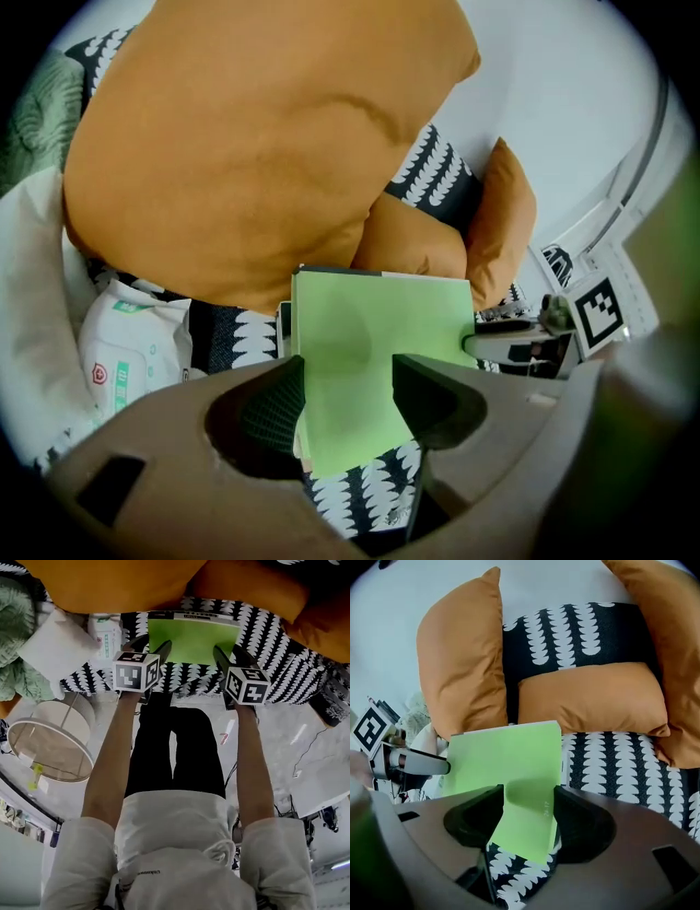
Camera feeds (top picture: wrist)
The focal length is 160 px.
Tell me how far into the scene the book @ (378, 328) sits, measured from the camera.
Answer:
111 mm
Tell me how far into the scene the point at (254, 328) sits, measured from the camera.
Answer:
167 mm
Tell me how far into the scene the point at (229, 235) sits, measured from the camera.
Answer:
90 mm
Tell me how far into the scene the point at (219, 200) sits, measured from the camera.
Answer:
75 mm
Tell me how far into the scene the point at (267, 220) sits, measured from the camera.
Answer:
96 mm
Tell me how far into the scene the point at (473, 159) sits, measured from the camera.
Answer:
346 mm
